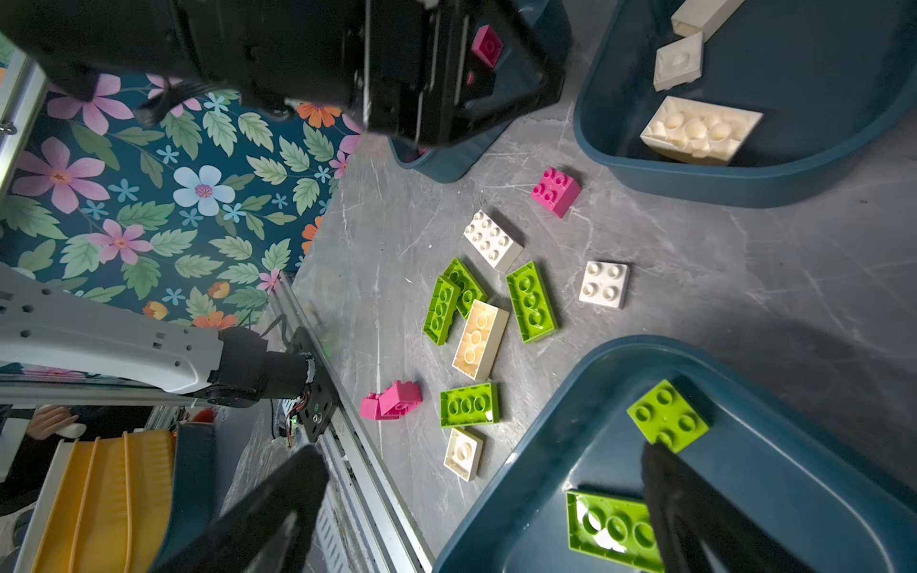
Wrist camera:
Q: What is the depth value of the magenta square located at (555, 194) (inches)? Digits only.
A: 11.3
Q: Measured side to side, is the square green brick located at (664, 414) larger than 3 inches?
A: no
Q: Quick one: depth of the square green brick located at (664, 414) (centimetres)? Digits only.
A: 19.1
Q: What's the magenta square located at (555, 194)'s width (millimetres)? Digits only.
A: 34
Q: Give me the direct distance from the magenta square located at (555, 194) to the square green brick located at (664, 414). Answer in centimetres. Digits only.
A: 17.9
